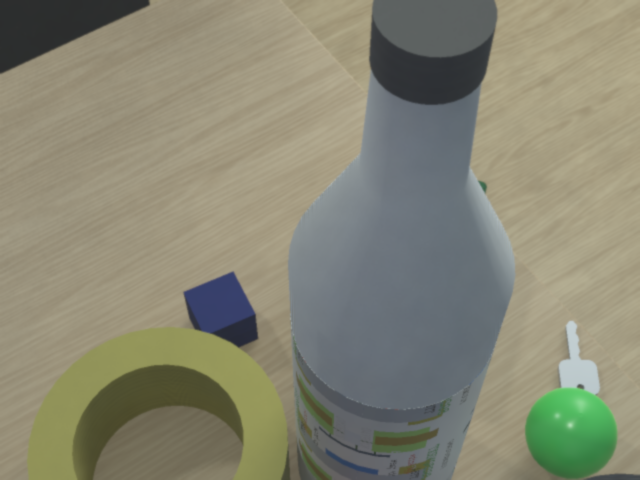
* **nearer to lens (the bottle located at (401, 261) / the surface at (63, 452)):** bottle located at (401, 261)
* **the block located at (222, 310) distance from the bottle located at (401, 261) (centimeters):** 22.6
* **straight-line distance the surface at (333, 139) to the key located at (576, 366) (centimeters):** 19.4
